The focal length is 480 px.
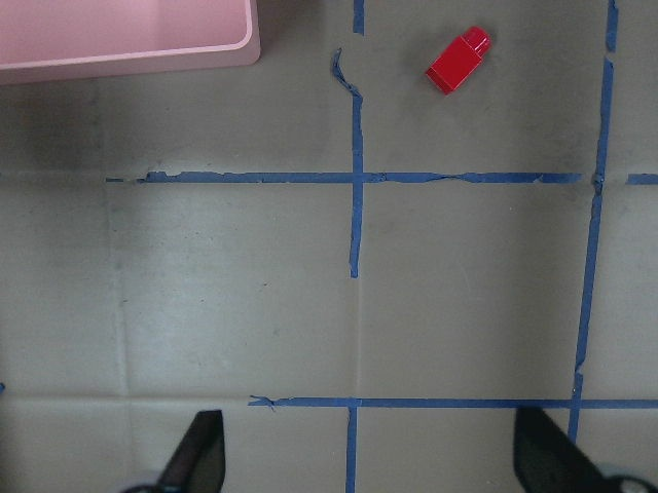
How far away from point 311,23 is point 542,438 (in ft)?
1.379

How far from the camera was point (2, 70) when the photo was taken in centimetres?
37.8

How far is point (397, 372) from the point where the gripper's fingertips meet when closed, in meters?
0.362

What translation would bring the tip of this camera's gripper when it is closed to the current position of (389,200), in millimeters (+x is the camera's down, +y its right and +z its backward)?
(-103, 46, -316)

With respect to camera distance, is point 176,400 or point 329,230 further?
point 176,400

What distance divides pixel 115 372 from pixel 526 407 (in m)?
0.443

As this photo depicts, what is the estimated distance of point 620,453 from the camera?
0.522 metres

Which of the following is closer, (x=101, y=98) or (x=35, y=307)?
(x=101, y=98)

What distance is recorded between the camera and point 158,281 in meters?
0.495

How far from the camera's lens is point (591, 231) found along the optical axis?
1.574ft

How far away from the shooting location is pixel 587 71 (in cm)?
45.2

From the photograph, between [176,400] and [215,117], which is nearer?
[215,117]

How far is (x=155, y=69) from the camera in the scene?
431 millimetres

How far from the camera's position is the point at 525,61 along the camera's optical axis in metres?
0.451

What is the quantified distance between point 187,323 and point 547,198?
388mm

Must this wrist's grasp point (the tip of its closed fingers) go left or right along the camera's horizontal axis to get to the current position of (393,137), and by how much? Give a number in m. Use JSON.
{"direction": "right", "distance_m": 0.049}

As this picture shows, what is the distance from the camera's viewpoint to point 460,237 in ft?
1.582

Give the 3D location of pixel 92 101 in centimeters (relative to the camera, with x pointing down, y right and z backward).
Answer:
(-14.1, -23.2, -46.3)

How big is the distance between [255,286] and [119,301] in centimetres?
14.3

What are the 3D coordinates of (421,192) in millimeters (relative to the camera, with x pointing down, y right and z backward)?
(-54, 89, -475)

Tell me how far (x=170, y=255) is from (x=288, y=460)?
0.260 meters

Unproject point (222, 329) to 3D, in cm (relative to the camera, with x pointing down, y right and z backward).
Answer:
(8.7, -11.4, -50.3)

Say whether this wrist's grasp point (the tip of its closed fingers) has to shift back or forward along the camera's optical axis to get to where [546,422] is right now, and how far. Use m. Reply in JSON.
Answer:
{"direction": "back", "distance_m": 0.029}

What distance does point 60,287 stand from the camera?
0.497 m

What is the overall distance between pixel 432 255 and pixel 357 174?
112 mm
